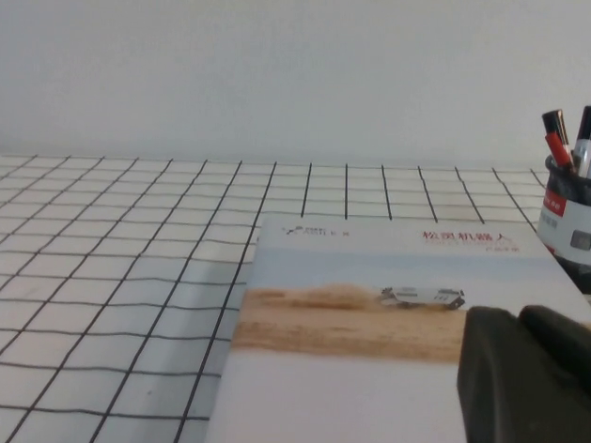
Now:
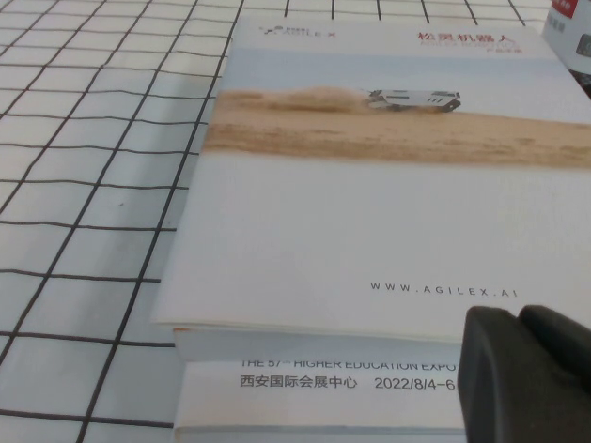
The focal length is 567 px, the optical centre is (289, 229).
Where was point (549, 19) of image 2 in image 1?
[542, 216]
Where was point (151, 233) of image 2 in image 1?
[177, 421]
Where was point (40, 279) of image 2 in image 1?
out of view
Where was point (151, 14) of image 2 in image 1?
[185, 206]
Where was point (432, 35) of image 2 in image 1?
[436, 234]
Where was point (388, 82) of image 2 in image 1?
[397, 280]
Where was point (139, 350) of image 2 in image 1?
out of view
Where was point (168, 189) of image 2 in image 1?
[195, 375]
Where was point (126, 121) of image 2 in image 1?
[158, 307]
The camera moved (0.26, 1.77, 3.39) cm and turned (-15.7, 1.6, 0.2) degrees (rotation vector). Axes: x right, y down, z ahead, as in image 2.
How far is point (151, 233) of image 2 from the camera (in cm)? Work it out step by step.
Same point in image 1: (177, 421)
Lens distortion: small
Corrected for the turn = (177, 421) rotated by (15.7, -1.6, -0.2) degrees = (167, 260)
Parallax in y = 260 - 233 = 27 px
Pixels from centre = 260 - 229 = 31 px
Depth = (focal length × move down - pixels from centre × move ahead) / parallax = (567 × 1.77 - 31 × 3.39) / 27 = (1003.59 - 105.09) / 27 = 898.5 / 27 = 33.3 cm
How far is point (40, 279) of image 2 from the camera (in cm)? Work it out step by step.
Same point in image 1: out of view, so can't triangulate
Depth by eye ≈ 30.0 cm
